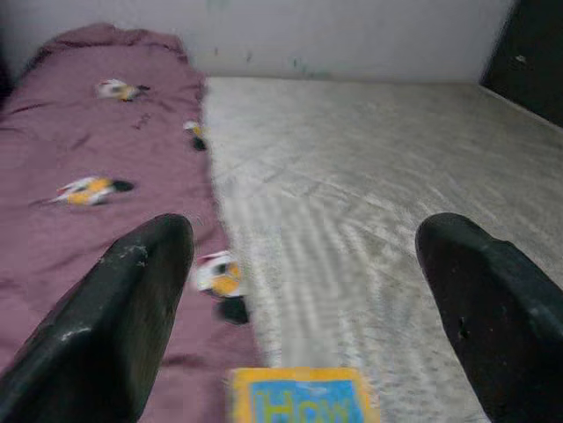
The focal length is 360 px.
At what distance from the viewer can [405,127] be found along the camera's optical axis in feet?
3.58

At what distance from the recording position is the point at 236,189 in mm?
738

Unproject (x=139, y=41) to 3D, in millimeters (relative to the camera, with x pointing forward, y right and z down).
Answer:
(1124, -455, -540)

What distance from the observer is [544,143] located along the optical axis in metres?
1.12

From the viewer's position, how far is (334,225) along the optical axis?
67.8cm

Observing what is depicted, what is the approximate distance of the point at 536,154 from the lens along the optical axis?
3.419 feet

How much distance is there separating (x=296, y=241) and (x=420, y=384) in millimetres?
290

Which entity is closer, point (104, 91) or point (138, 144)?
point (138, 144)

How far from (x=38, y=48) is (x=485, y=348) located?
1.44m

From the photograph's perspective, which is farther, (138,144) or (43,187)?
(138,144)

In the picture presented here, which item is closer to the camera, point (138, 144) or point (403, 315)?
point (403, 315)

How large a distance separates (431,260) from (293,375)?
0.37 meters

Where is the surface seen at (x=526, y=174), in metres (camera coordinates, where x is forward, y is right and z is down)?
(0.932, 0.642, -0.101)

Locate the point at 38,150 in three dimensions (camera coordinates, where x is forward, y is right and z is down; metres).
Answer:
(0.743, -0.512, -0.130)

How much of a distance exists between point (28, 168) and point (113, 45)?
1.928 feet

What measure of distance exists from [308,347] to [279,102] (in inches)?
33.64

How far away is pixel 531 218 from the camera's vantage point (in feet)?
2.51

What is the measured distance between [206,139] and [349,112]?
49.6cm

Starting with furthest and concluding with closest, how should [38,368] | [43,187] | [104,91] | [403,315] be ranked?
[104,91], [43,187], [403,315], [38,368]

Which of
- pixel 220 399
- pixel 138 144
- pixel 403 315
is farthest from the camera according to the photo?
pixel 138 144

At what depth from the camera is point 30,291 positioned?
1.527ft

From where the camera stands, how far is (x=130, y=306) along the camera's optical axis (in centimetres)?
6.3

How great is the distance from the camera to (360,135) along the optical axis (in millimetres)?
1009
